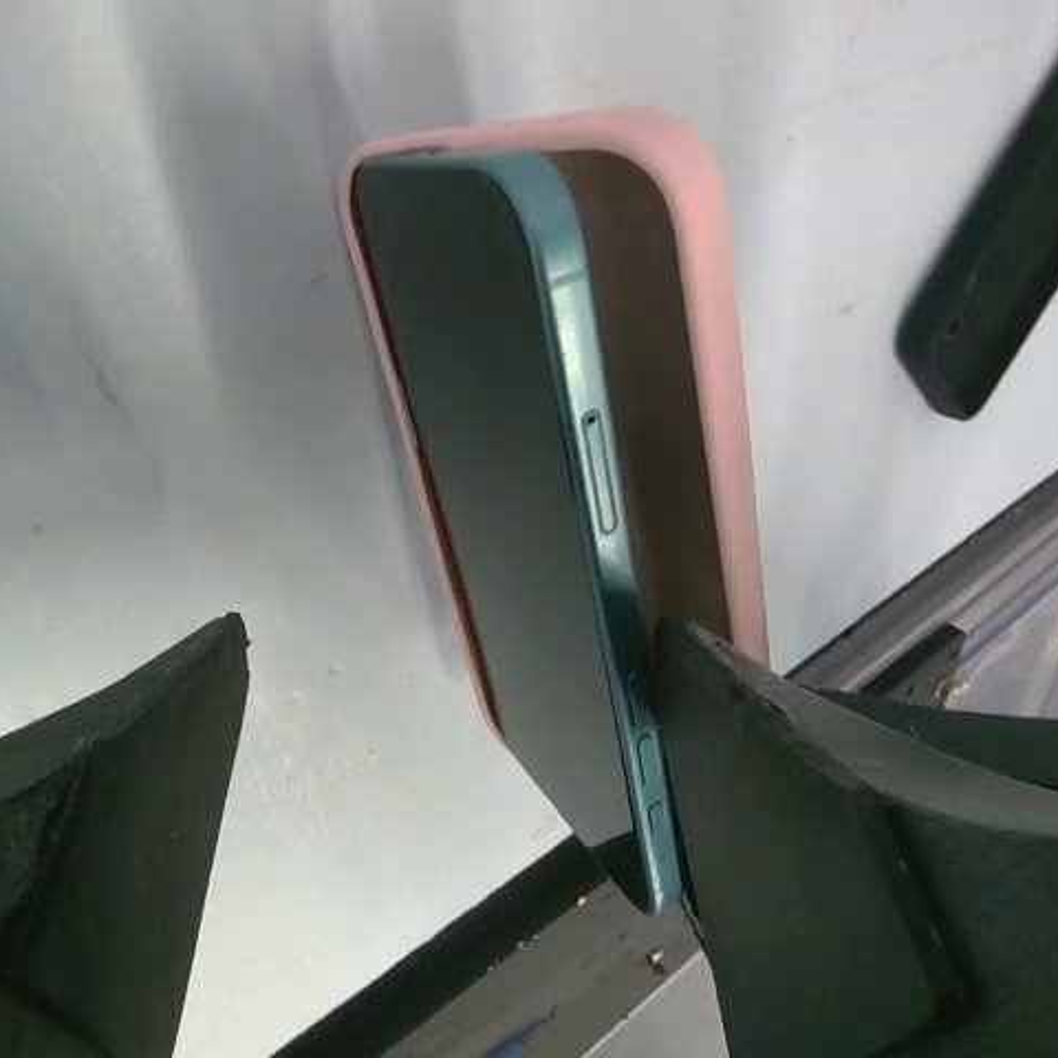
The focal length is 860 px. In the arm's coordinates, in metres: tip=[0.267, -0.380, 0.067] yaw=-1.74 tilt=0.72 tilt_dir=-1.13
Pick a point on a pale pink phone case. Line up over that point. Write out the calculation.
Pale pink phone case: at (684, 386)
Going straight down, the gripper lands at: (304, 521)
Error right in the image ≈ 0.031 m
Error up in the image ≈ 0.044 m
Image right, in the arm's axes = (cos(yaw), sin(yaw)) = (cos(-1.74), sin(-1.74)) = (-0.168, -0.986)
Image up, in the arm's axes = (-sin(yaw), cos(yaw)) = (0.986, -0.168)
Move = error right × image right + error up × image up = 0.031 × (-0.168, -0.986) + 0.044 × (0.986, -0.168) = (0.038, -0.038) m
Target = tip + move = (0.267, -0.380) + (0.038, -0.038) = (0.305, -0.418) m
Distance to move = √(0.038² + (-0.038)²) = 0.054 m
Already lined up (within 0.02 m)? 0.054 ≥ 0.02, so no
